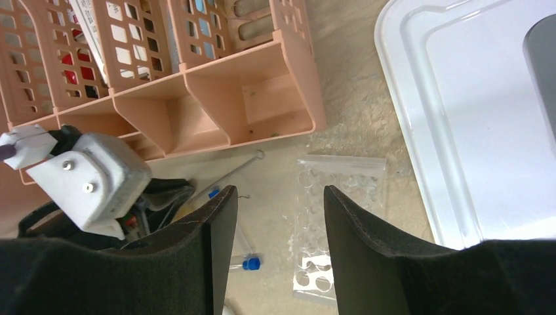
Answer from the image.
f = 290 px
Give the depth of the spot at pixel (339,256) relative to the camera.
Around 11.1 cm
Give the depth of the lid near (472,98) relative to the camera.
Around 21.3 cm
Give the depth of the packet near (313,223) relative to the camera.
Around 28.8 cm
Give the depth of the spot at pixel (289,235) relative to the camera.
Around 30.0 cm
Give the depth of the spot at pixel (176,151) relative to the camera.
Around 29.5 cm
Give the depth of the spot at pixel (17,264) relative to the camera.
Around 3.3 cm
